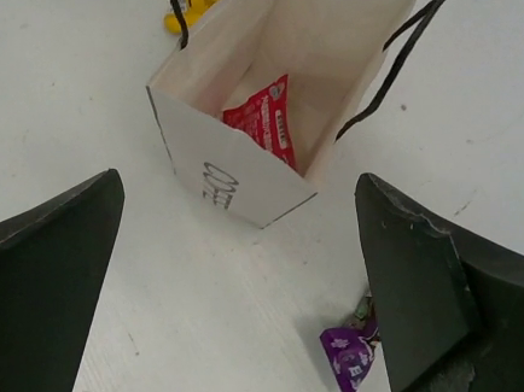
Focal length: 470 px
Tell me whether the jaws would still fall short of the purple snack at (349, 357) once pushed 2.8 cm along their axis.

No.

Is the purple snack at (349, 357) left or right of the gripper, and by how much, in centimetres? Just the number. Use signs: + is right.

7.6

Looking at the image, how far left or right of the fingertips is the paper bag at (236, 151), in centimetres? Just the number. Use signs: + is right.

-0.6

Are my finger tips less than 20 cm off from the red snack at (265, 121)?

No.

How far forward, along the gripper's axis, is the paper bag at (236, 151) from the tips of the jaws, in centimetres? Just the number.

6.6

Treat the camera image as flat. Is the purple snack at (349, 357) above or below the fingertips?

Below.

